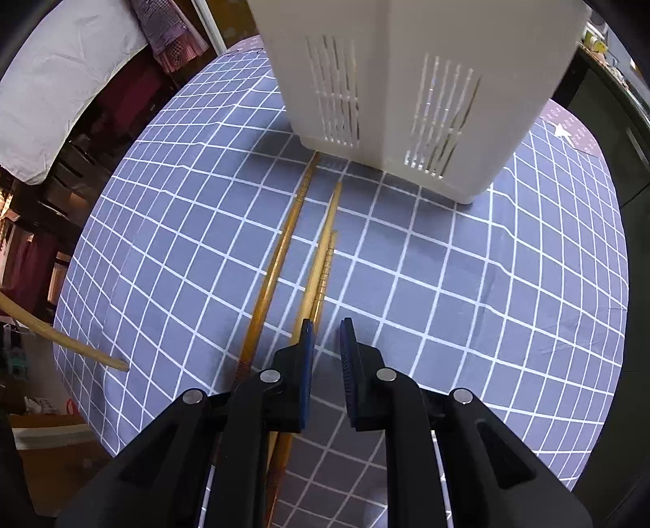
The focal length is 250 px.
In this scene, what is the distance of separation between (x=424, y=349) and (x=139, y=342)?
197 mm

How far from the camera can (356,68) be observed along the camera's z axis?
0.278ft

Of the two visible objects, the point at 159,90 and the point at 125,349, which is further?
the point at 159,90

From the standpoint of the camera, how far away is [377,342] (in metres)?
0.13

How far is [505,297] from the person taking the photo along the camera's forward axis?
0.408 feet

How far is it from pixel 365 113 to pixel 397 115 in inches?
0.70

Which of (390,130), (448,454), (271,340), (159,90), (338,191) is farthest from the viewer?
(159,90)

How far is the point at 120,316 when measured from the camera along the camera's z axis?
0.15 meters

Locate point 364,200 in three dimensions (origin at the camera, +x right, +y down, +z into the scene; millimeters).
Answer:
(26, -43, 153)

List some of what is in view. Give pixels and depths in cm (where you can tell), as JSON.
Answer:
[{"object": "holder", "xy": [406, 80], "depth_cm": 8.0}, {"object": "held chopstick", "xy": [72, 345]}]

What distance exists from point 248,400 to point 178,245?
142mm

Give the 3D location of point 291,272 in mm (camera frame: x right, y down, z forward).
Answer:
(-18, 3, 147)

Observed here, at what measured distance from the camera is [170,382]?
13.6 centimetres

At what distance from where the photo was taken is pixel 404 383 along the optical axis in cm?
7.4

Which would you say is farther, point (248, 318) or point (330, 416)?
point (248, 318)

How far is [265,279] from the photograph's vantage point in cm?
14.6

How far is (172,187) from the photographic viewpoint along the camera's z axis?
183 mm

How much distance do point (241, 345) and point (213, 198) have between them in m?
0.11
